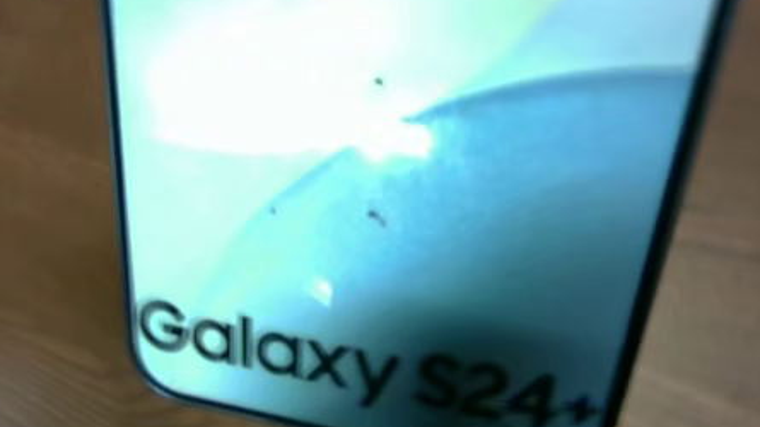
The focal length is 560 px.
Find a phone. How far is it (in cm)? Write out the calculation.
Pixel: (407, 125)
Edge pixels: (120, 221), (672, 221)
Apparent size = 672 - 120 = 552 px
True size ~ 6.5 cm
Depth = focal length * true size / apparent size = 560 * 6.5 / 552 = 6.6 cm
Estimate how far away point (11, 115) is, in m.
0.58
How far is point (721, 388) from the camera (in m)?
0.35
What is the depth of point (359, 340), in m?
0.07
